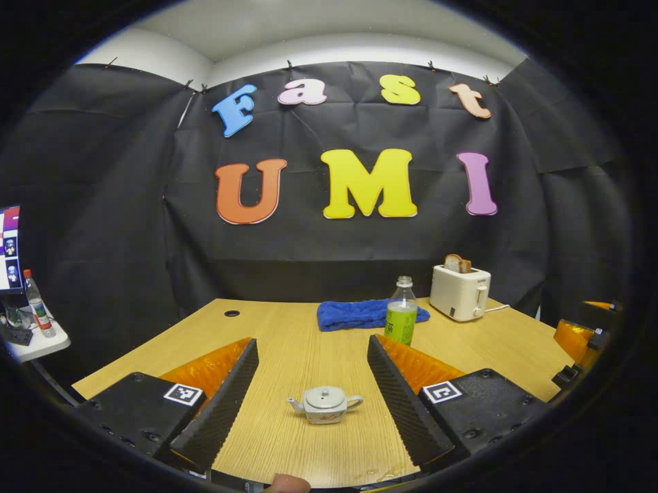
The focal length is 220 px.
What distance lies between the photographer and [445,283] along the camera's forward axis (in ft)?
1.91

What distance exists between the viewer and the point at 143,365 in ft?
0.83

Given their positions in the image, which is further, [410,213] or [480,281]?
[410,213]

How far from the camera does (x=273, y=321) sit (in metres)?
0.57

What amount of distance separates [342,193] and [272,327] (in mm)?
532

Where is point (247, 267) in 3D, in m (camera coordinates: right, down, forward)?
(-0.288, 0.085, 0.738)

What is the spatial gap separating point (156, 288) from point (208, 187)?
0.52 metres

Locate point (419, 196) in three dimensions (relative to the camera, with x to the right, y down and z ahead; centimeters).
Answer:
(31.9, -20.0, 70.8)

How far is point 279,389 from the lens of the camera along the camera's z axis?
28.6cm

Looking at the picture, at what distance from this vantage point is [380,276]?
71.5 cm

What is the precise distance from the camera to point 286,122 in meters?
0.77

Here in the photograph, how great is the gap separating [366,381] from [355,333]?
201 millimetres

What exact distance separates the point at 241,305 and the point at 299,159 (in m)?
0.64

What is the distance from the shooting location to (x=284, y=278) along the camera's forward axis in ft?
2.40

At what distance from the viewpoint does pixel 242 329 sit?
1.679ft

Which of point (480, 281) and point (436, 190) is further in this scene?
point (436, 190)

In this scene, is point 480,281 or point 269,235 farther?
point 269,235

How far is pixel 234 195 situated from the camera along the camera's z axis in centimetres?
76.2

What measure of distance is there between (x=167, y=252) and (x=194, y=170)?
0.41m

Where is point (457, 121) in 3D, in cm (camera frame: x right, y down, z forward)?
(58.5, -62.4, 69.2)

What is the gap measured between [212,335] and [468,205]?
938mm
